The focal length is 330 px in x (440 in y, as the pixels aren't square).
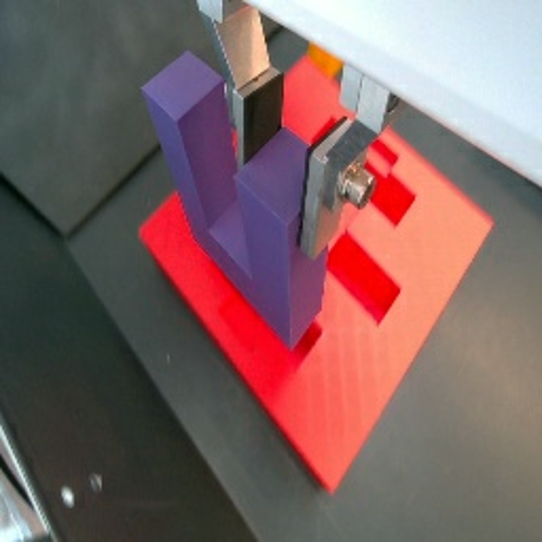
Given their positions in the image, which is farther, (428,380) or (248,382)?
(428,380)

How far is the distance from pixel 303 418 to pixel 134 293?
0.199m

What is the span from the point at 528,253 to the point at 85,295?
45.6cm

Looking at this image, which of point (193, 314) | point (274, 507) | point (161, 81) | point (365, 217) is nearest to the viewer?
point (161, 81)

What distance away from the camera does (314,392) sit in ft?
0.842

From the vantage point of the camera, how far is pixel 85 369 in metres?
0.248

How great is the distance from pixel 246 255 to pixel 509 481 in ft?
0.894

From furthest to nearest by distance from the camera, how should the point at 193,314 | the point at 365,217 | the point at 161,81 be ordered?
the point at 193,314, the point at 365,217, the point at 161,81

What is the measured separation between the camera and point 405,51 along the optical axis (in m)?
0.068

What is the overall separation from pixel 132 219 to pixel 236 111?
27.0 centimetres

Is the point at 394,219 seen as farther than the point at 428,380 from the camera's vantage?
Yes

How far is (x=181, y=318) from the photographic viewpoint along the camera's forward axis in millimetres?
332

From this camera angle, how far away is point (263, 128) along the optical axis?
5.74 inches

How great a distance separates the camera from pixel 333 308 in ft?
0.908

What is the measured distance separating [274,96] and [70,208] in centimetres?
30.4

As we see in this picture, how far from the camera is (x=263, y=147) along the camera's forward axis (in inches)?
5.95

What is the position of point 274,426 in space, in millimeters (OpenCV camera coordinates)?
(9, 104, 299)

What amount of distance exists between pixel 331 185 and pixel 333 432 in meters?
0.174

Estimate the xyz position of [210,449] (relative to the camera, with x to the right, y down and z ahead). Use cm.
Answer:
(-4.8, 11.8, 29.4)

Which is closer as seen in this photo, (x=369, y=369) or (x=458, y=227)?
(x=369, y=369)

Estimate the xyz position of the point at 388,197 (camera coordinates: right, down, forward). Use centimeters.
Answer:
(12.7, -5.8, 34.0)

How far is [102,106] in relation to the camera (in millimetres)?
356

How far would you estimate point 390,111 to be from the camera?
0.333ft
